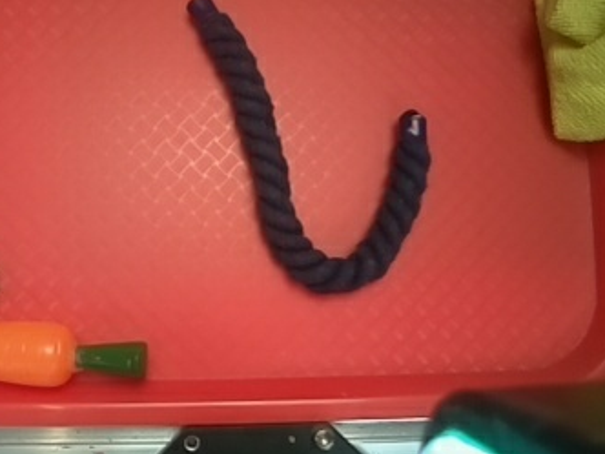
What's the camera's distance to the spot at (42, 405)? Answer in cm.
~24.9 cm
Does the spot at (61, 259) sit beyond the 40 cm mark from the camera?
nope
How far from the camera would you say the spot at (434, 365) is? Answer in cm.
~29.7 cm
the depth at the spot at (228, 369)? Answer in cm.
~27.7 cm
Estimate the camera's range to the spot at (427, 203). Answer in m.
~0.306 m
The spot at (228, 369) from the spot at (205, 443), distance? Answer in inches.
~1.4 in
